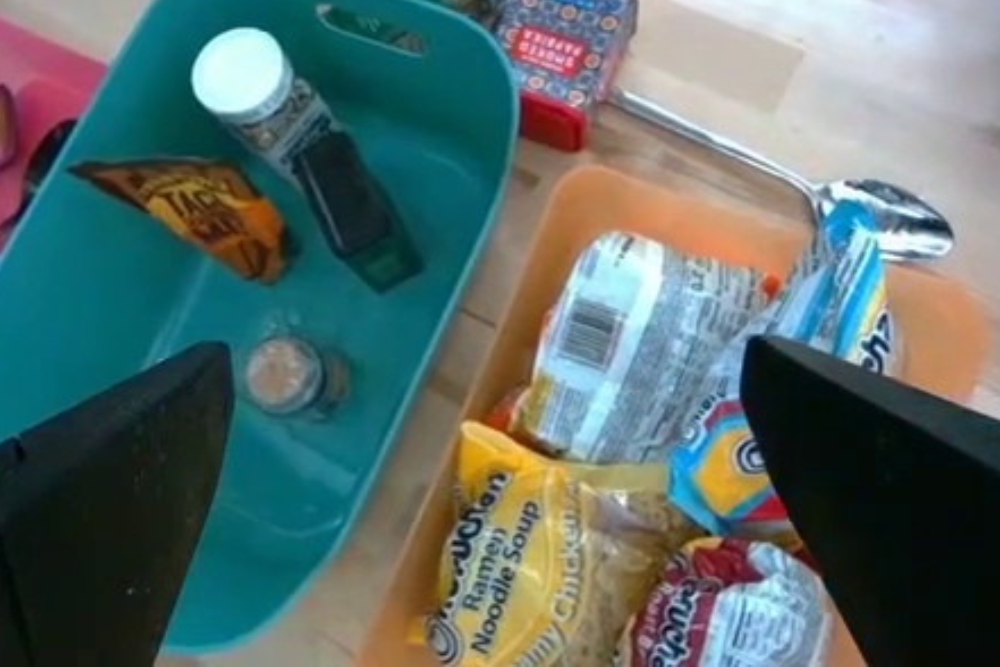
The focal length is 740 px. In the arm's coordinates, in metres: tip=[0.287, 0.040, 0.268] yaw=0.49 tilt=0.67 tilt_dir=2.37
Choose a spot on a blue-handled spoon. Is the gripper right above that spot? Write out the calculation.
Blue-handled spoon: pixel (781, 169)
Where the gripper would land: (583, 437)
Gap right in the picture ≈ 0.107 m
Gap up in the picture ≈ 0.138 m
Picture right, in the arm's axes = (cos(yaw), sin(yaw)) = (cos(0.49), sin(0.49)) = (0.882, 0.471)
Picture up, in the arm's axes = (-sin(yaw), cos(yaw)) = (-0.471, 0.882)
Move = gap right × picture right + gap up × picture up = 0.107 × (0.882, 0.471) + 0.138 × (-0.471, 0.882) = (0.029, 0.172) m
New position = tip + move = (0.287, 0.040) + (0.029, 0.172) = (0.316, 0.212) m
Distance to move = √(0.029² + 0.172²) = 0.174 m
Lined up (within 0.02 m)? 0.174 ≥ 0.02, so no
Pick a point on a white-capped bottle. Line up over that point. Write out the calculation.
White-capped bottle: pixel (248, 89)
Where the gripper would land: (583, 437)
Gap right in the picture ≈ -0.139 m
Gap up in the picture ≈ 0.150 m
Picture right, in the arm's axes = (cos(yaw), sin(yaw)) = (cos(0.49), sin(0.49)) = (0.882, 0.471)
Picture up, in the arm's axes = (-sin(yaw), cos(yaw)) = (-0.471, 0.882)
Move = gap right × picture right + gap up × picture up = -0.139 × (0.882, 0.471) + 0.150 × (-0.471, 0.882) = (-0.193, 0.067) m
New position = tip + move = (0.287, 0.040) + (-0.193, 0.067) = (0.094, 0.107) m
Distance to move = √((-0.193)² + 0.067²) = 0.204 m
Lined up already (within 0.02 m)? 0.204 ≥ 0.02, so no
